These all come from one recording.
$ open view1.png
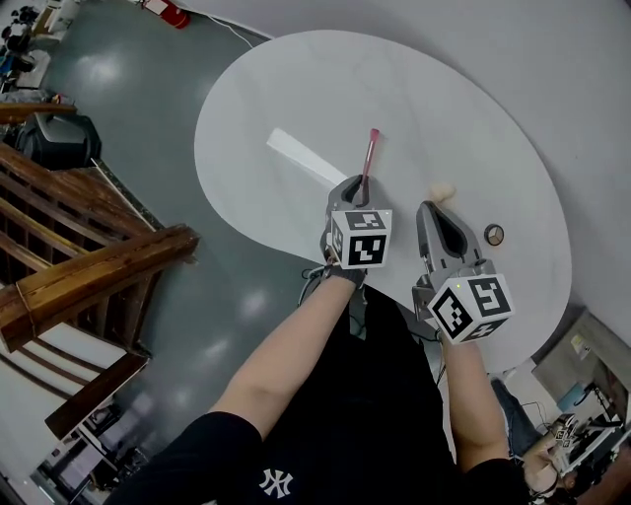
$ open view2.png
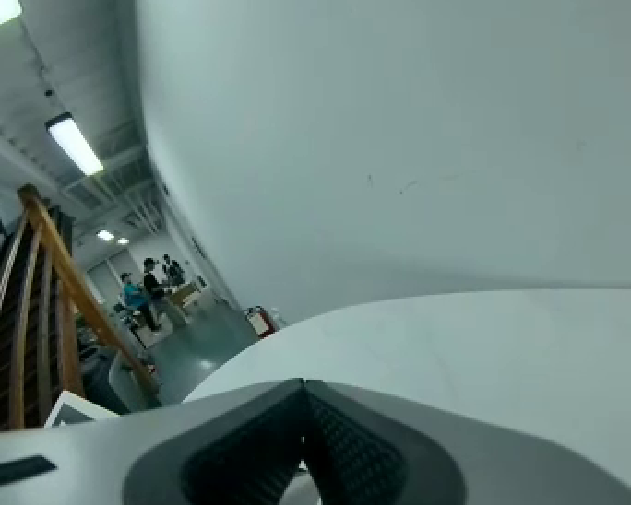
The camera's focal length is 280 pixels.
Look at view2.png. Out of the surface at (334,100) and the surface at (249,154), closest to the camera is the surface at (334,100).
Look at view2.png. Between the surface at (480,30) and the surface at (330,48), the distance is 235 millimetres.
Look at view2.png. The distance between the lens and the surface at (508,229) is 327 millimetres.
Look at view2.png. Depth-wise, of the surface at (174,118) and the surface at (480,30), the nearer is the surface at (480,30).
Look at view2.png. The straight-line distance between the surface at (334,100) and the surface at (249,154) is 437 millimetres.
